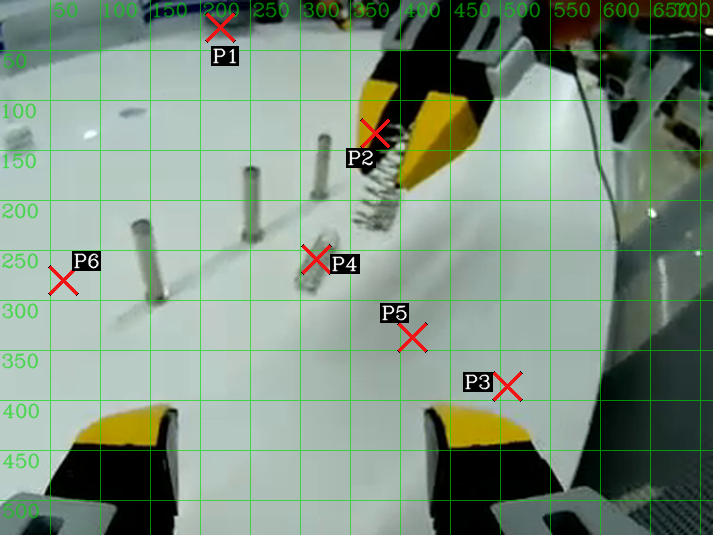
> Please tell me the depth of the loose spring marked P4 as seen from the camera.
I'd estimate 27.2 cm.
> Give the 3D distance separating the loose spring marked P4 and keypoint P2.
I get 11.5 cm.
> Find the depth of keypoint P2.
17.9 cm, roughly.
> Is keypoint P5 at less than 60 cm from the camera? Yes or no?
yes
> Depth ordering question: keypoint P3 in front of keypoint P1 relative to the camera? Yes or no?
yes
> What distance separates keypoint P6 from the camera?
Roughly 22.2 cm.
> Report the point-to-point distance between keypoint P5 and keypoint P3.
It comes to 6.7 cm.
